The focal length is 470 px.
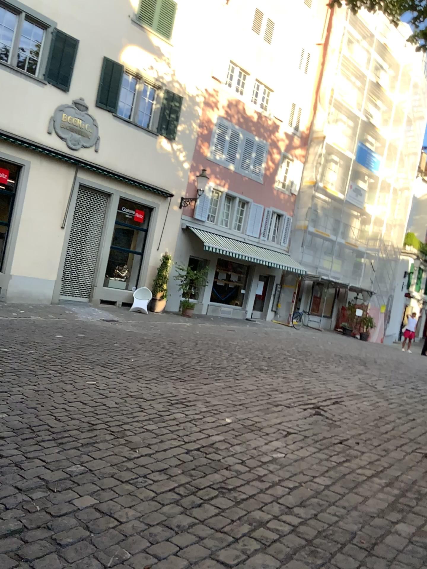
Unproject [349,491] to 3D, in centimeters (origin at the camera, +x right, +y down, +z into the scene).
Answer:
(92, 144, 320)

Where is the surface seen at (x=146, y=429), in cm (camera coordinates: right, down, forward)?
(-58, 132, 412)

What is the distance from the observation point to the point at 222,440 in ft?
13.4

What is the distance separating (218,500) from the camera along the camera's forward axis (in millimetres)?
2883

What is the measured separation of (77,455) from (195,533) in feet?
4.02

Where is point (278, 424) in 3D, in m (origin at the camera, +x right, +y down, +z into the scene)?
(0.65, 1.46, 4.70)

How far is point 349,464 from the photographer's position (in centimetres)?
371

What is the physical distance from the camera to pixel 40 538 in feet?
7.52

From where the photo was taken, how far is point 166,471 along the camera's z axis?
10.7 feet

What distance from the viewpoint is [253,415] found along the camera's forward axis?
494 centimetres

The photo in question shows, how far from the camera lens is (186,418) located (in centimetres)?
460

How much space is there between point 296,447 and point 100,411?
1846 millimetres

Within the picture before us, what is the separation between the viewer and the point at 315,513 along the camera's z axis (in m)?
2.82

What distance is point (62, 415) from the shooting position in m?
4.22
